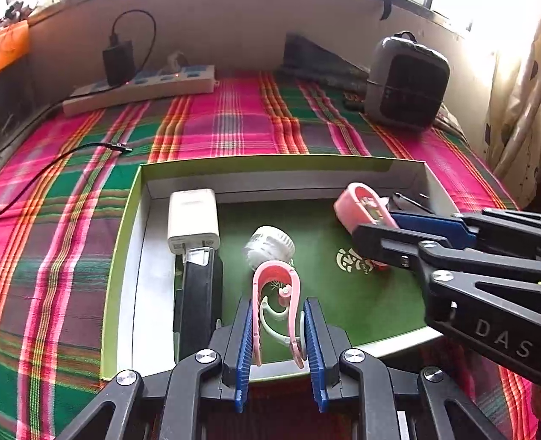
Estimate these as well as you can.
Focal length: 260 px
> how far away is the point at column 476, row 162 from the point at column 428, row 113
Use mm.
It comes to 126 mm.
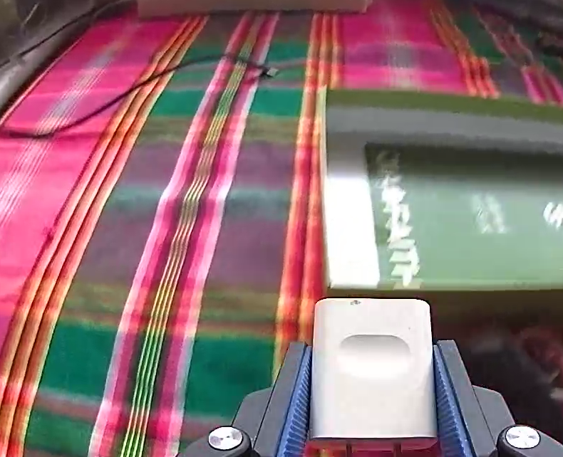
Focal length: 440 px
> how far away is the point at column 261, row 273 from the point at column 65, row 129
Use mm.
It comes to 206 mm.
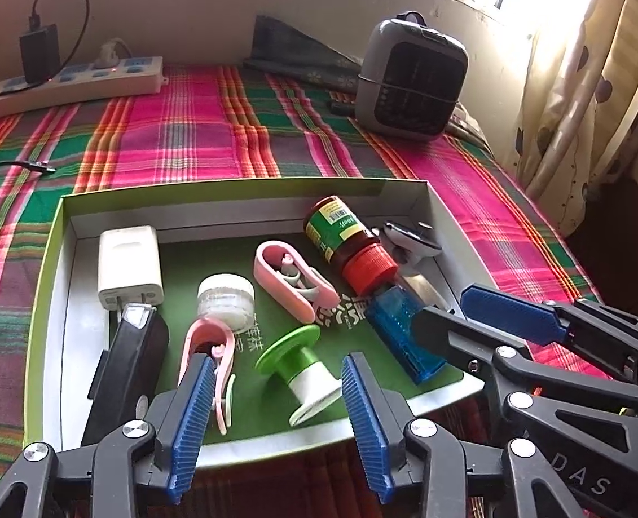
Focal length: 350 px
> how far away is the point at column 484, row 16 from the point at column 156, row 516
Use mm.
It comes to 740 mm.
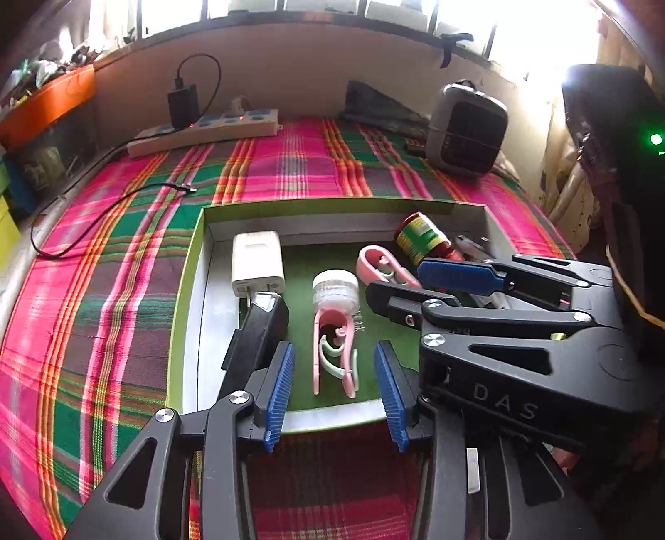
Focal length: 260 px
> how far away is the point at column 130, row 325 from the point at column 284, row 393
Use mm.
It comes to 129 mm.
